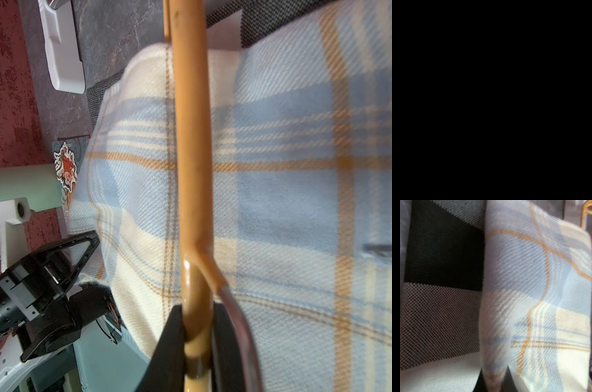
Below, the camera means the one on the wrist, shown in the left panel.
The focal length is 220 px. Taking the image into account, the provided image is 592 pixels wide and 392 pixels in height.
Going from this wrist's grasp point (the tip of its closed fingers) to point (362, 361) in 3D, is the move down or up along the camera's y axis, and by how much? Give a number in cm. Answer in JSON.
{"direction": "down", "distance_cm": 3.4}

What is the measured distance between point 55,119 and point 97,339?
1.724 ft

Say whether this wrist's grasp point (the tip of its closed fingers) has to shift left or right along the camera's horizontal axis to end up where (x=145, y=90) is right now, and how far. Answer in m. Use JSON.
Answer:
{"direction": "left", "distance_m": 0.036}

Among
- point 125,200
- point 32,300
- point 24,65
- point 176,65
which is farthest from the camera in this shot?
point 24,65

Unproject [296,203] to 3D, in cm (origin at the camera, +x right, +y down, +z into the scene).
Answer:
(5.7, 0.4, 12.5)

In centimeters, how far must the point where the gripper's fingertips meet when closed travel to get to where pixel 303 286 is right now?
7.4

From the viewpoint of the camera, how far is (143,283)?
0.663ft

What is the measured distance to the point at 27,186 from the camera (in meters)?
0.483

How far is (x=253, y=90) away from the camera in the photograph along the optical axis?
0.433 feet

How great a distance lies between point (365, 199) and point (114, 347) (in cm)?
59.0

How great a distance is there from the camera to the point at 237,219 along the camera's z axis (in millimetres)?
155

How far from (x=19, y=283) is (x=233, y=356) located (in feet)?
0.955

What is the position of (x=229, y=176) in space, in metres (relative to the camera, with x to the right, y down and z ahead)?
(0.023, -0.013, 0.153)

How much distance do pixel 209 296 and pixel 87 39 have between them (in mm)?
423

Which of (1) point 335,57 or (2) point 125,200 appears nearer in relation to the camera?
(1) point 335,57

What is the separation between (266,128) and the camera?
130 millimetres

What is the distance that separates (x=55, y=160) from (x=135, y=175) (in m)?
0.433

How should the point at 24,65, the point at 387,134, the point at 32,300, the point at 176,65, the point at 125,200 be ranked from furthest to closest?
the point at 24,65, the point at 32,300, the point at 125,200, the point at 387,134, the point at 176,65

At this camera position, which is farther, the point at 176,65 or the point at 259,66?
the point at 259,66

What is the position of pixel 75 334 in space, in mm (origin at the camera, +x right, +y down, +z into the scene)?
(-211, 224, 386)

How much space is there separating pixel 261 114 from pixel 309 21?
0.047 meters

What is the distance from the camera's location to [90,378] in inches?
27.64

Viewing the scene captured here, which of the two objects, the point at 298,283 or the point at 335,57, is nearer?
the point at 335,57

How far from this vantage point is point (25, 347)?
358 millimetres

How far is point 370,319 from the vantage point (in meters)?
0.115

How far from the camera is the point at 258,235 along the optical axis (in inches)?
5.73

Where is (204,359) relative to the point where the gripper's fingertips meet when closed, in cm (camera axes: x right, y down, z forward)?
(0.3, 0.3, -2.1)
